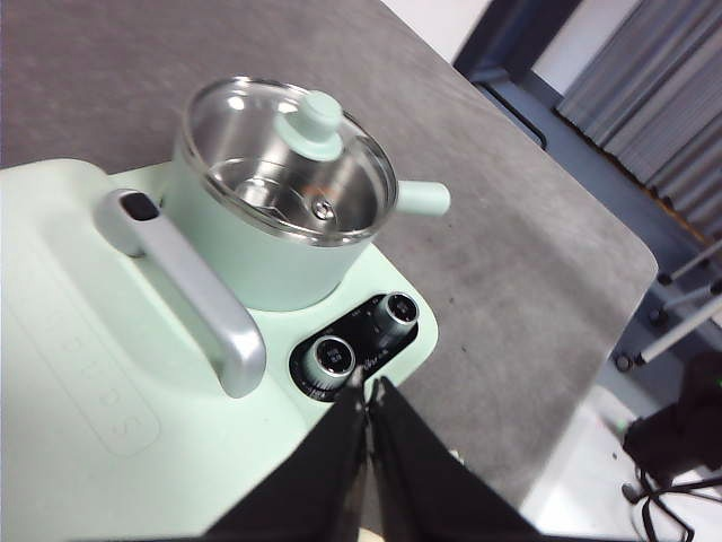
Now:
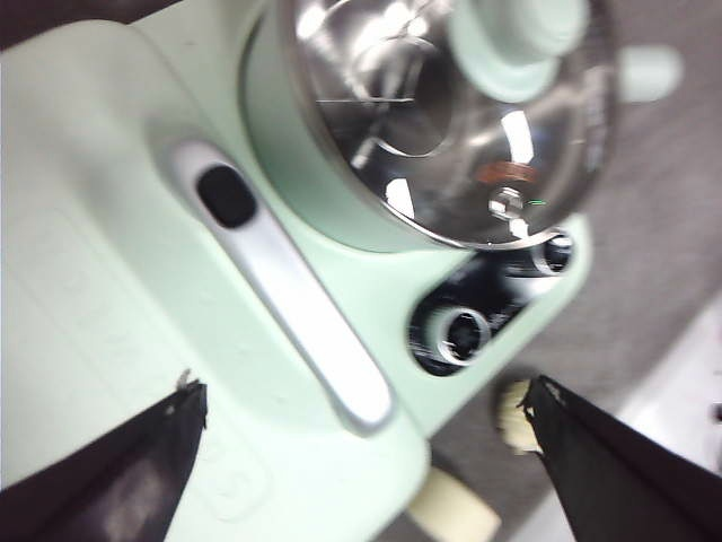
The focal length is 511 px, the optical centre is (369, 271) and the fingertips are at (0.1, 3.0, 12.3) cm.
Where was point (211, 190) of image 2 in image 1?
[130, 202]
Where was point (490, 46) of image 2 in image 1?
[302, 136]
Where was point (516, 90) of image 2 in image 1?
[323, 154]
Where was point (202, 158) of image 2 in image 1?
[126, 190]
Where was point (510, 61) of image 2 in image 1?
[315, 141]
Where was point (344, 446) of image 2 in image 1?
[230, 409]
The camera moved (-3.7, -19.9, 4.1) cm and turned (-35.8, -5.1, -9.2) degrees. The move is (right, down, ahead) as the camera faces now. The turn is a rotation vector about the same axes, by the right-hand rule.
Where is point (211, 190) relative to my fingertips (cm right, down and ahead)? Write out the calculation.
Match in image 1: (130, 202)
Lens distortion: small
Without the rotation = (130, 202) rotated by (35.8, 5.1, 9.2) degrees = (155, -254)
Shift in y = -254 - 190 = -444 px
Pixels from centre = -254 - 271 = -525 px
Depth = (focal length * move down - pixels from centre * move ahead) / shift = (511 * (-19.9) - (-525) * 4.1) / (-444) = (-10168.9 - (-2152.5)) / (-444) = -8016.4 / (-444) = 18.1 cm
Right of the camera = (x - centre x) * depth / focal length = (211 - 369) * 18.1 / 511 = -5.6 cm
Down from the camera = (y - centre y) * depth / focal length = (190 - 271) * 18.1 / 511 = -2.9 cm
Offset = (right, down, depth) - fingertips = (-5.6, -2.9, 18.1) - (0.1, 3.0, 12.3) = (-5.7, -5.9, 5.8) cm
Would the fingertips close on that exact spot? no
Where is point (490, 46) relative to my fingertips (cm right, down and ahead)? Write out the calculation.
Match in image 1: (302, 136)
Lens distortion: small
Without the rotation = (302, 136) rotated by (35.8, 5.1, 9.2) degrees = (396, -358)
Shift in y = -358 - 46 = -404 px
Pixels from centre = -358 - 271 = -629 px
Depth = (focal length * move down - pixels from centre * move ahead) / shift = (511 * (-19.9) - (-629) * 4.1) / (-404) = (-10168.9 - (-2578.9)) / (-404) = -7590 / (-404) = 18.8 cm
Right of the camera = (x - centre x) * depth / focal length = (490 - 369) * 18.8 / 511 = 4.5 cm
Down from the camera = (y - centre y) * depth / focal length = (46 - 271) * 18.8 / 511 = -8.3 cm
Offset = (right, down, depth) - fingertips = (4.5, -8.3, 18.8) - (0.1, 3.0, 12.3) = (4.4, -11.3, 6.5) cm
Would the fingertips close on that exact spot? no
